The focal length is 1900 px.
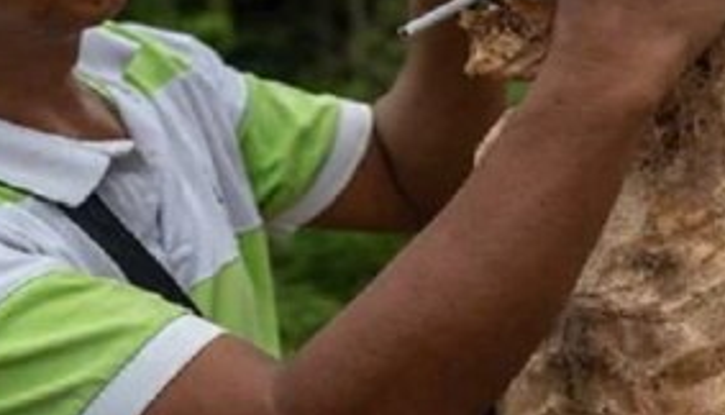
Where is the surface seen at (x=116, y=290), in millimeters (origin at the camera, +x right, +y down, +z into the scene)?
(-183, 62, 1412)

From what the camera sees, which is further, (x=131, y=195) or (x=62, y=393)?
(x=131, y=195)

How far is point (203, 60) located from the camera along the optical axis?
2.07m

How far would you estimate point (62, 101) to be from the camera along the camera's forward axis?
1745 millimetres

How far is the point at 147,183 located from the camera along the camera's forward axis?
1.77 meters

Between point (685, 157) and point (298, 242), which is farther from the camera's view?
point (298, 242)

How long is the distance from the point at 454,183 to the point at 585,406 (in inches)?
20.1

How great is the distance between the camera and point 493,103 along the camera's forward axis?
204 cm

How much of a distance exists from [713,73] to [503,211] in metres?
0.45

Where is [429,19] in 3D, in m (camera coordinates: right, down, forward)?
(0.06, -0.16, 1.58)

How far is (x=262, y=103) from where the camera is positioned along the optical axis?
2105mm

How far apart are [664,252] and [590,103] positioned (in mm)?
391

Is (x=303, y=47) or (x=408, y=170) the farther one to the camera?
(x=303, y=47)

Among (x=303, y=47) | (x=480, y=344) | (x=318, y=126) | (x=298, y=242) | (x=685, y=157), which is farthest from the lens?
(x=303, y=47)

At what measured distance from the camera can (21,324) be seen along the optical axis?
139cm

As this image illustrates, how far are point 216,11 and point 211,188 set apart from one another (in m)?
4.92

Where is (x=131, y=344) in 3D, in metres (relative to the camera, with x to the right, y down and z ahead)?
(-0.17, 0.10, 1.36)

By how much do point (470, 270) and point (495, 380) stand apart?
9cm

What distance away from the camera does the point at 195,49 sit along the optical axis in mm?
2078

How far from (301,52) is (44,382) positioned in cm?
1086

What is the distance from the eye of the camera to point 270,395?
4.34 ft

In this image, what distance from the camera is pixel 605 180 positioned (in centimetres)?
129

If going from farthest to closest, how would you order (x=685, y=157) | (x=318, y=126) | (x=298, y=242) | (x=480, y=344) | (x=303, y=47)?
(x=303, y=47), (x=298, y=242), (x=318, y=126), (x=685, y=157), (x=480, y=344)
